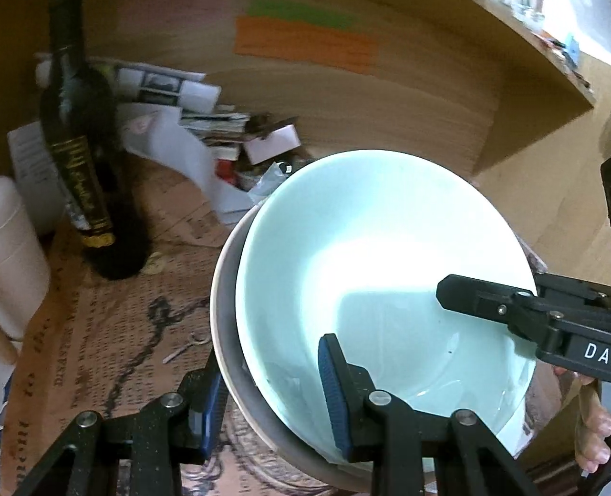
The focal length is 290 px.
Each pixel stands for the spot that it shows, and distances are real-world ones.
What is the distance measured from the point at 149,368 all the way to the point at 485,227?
25.3cm

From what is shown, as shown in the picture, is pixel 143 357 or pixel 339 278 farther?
pixel 143 357

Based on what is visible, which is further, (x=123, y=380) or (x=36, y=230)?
(x=36, y=230)

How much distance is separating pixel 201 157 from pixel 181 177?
0.032 m

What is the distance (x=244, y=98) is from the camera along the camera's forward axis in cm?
39.2

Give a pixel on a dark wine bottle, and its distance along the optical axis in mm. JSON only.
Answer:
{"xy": [82, 151], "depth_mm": 170}

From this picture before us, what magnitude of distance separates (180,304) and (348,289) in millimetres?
169

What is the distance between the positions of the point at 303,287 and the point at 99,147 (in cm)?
19.6

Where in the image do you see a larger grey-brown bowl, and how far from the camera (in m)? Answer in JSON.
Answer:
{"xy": [230, 360], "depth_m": 0.092}

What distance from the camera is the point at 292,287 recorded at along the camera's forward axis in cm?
13.9

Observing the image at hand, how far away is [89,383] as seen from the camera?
17.1 cm

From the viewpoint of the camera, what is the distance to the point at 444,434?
64 mm

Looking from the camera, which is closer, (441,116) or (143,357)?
(143,357)

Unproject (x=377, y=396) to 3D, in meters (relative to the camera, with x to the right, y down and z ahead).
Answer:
(0.022, 0.043, 0.076)

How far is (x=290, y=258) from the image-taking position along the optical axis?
13.8 centimetres

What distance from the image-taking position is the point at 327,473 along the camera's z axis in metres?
0.077

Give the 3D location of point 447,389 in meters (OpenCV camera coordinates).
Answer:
(0.077, 0.073, 0.129)

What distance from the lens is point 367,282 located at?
6.41 inches

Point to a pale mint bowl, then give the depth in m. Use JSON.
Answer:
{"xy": [382, 256], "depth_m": 0.169}

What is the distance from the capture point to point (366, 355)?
14.5 centimetres
